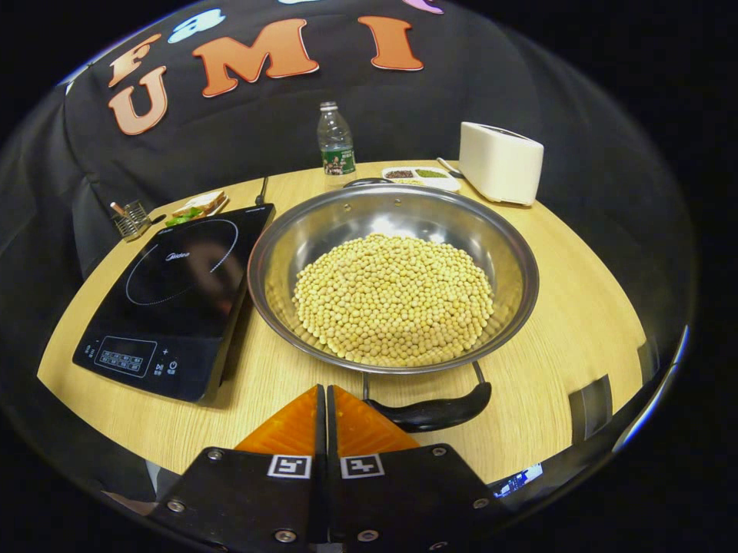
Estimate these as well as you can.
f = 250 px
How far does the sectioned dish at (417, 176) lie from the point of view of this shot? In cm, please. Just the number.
49.8

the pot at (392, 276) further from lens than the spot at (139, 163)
No.

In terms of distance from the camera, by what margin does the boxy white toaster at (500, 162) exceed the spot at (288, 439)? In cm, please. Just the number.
26.1

